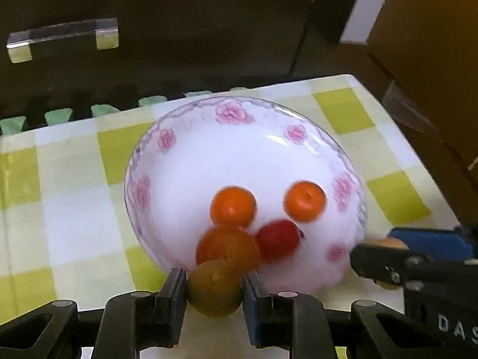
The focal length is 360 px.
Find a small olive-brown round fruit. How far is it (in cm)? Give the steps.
Location: (215, 288)
Edge pixels: (214, 260), (214, 317)
Size in pixels = 317 − 260 = 57 px
Physical size ≈ 2.3 cm
Distance from the camera = focal length × physical size / size in pixels = 360 × 2.3 / 57 = 14.5 cm
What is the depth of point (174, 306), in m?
0.111
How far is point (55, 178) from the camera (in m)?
0.275
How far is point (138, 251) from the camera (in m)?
0.256
